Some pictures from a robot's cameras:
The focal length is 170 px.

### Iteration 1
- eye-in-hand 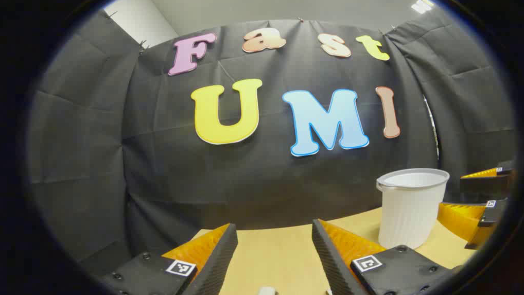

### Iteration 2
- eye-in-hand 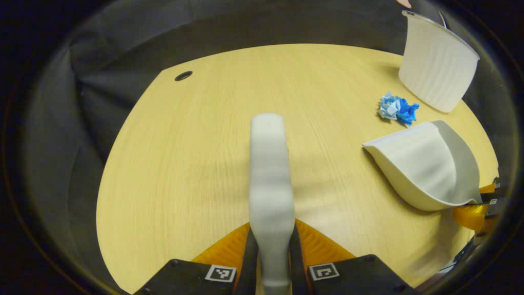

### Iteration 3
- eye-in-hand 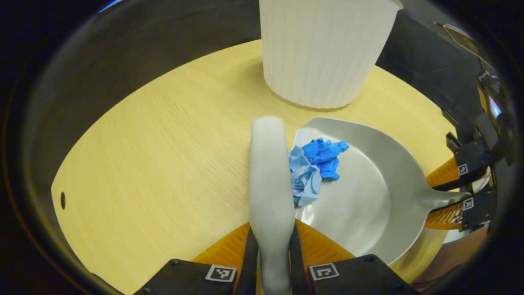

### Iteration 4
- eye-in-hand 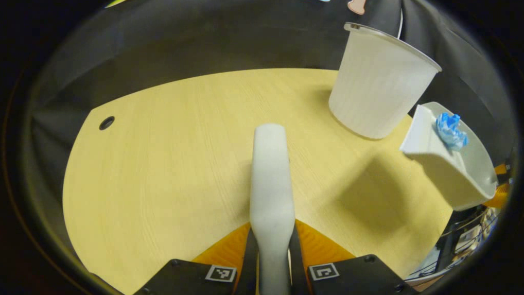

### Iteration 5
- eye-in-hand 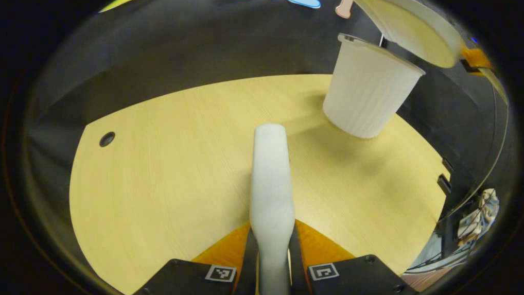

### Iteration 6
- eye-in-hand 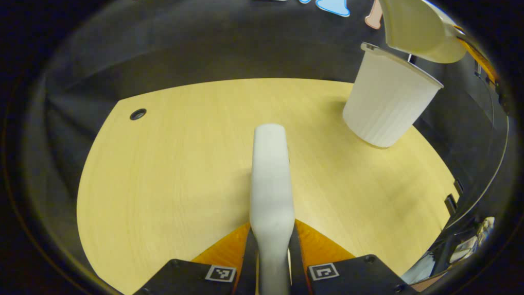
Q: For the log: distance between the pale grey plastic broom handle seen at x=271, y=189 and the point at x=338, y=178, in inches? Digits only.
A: 7.8
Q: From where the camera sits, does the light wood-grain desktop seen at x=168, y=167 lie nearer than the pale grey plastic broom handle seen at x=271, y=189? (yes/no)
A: no
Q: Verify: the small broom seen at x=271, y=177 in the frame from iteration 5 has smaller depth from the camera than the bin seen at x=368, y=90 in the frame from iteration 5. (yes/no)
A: yes
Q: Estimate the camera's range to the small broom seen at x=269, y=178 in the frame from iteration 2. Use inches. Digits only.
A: 5.0
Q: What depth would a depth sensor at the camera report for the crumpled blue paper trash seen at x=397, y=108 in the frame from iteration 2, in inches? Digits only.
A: 7.7
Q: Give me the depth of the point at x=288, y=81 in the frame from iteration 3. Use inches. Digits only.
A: 9.8
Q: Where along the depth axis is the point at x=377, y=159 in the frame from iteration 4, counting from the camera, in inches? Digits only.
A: 9.3
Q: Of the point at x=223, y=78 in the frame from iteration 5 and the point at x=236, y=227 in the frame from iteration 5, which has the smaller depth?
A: point at x=236, y=227 in the frame from iteration 5
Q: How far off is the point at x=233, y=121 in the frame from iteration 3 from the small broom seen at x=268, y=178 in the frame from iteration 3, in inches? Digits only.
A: 6.7
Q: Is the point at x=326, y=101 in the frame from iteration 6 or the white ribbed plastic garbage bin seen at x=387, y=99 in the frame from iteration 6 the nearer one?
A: white ribbed plastic garbage bin seen at x=387, y=99 in the frame from iteration 6
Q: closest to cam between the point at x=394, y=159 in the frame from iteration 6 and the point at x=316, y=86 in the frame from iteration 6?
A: point at x=394, y=159 in the frame from iteration 6
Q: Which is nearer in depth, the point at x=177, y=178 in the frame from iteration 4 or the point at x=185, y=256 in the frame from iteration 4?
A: point at x=185, y=256 in the frame from iteration 4
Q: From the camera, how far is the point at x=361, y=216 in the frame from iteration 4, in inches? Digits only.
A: 6.7
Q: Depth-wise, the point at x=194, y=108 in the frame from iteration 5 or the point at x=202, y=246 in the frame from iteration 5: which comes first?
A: point at x=202, y=246 in the frame from iteration 5
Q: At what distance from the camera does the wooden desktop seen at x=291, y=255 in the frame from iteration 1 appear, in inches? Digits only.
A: 16.7
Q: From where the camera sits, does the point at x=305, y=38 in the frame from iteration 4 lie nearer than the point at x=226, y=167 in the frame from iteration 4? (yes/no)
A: no
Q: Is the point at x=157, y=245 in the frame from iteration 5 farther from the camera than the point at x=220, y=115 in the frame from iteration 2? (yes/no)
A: no
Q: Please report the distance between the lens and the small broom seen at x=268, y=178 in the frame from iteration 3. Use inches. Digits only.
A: 5.0
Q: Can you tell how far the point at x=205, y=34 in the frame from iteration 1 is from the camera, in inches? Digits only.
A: 32.9
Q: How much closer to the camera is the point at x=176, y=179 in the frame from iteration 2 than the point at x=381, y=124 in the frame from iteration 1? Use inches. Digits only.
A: 18.9
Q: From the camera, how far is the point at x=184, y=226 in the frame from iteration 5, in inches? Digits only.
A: 7.2
